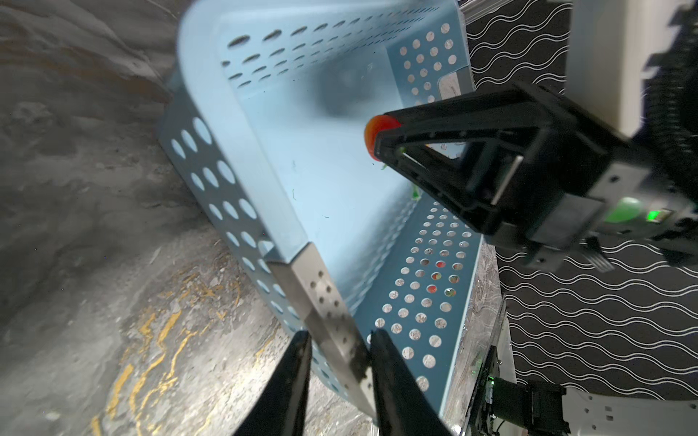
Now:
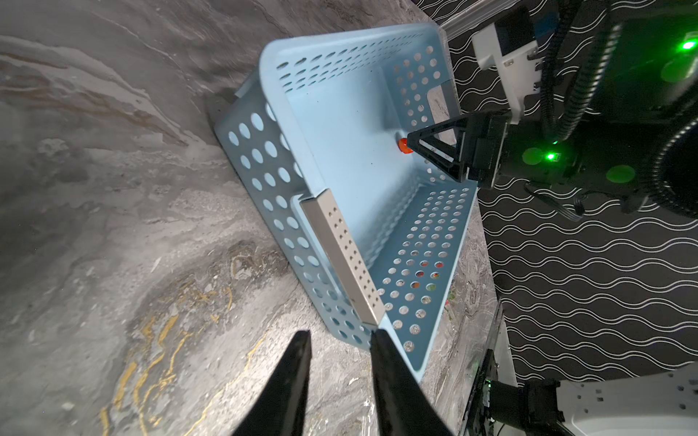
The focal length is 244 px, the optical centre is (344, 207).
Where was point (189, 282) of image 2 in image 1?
[193, 275]
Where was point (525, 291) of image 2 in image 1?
[531, 289]
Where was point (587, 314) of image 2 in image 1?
[593, 315]
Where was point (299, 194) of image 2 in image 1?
moved
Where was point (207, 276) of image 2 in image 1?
[213, 268]
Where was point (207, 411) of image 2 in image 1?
[211, 417]
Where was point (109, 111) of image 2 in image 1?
[100, 73]
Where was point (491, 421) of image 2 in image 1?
[492, 417]
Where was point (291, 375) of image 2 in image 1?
on the gripper
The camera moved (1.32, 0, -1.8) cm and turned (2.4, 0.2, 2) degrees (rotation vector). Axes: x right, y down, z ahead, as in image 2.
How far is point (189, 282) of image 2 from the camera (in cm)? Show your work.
Match in image 1: (193, 275)
Lens distortion: small
Without the rotation = (193, 275) rotated by (-2.4, -0.2, -2) degrees = (193, 292)
Parallax in y = 292 − 282 = 10 px
Pixels from centre = 292 − 207 = 85 px
Depth = (focal length × move down − pixels from centre × move ahead) / parallax = (244 × 0 − 85 × (-1.8)) / 10 = (0 − (-153)) / 10 = 153 / 10 = 15.3 cm
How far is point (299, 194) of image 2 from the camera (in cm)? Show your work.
Match in image 1: it moved, so can't triangulate
Depth by eye ≈ 14.0 cm
